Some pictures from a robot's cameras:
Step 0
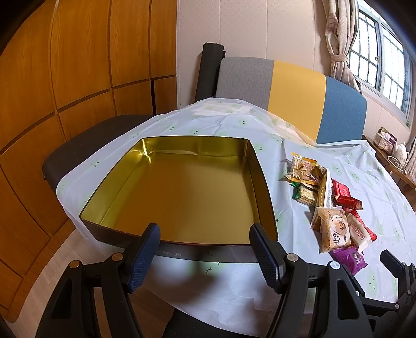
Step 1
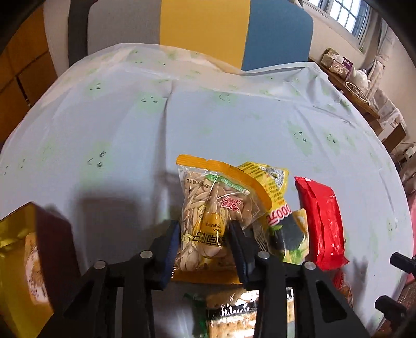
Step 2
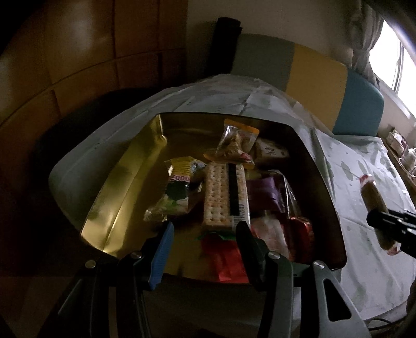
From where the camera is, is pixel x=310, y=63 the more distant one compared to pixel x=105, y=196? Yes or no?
yes
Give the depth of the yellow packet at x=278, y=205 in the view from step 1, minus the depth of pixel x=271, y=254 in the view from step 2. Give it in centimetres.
3.7
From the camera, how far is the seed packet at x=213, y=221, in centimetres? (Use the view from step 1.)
10.0
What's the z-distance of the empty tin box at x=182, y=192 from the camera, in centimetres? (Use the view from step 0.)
29.7
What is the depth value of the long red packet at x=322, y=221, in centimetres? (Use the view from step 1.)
13.6
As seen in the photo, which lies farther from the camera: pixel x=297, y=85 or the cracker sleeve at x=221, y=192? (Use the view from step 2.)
pixel x=297, y=85
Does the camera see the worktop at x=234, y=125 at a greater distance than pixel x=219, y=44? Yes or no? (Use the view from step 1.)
no
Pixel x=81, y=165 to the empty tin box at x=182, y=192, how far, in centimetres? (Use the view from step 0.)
34.7
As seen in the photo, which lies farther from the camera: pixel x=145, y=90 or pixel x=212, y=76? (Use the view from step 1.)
pixel x=212, y=76
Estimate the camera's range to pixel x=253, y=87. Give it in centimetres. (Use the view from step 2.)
68.5
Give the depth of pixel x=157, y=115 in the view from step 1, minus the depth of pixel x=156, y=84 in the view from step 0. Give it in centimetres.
-89.2
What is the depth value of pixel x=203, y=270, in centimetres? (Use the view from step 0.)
18.4
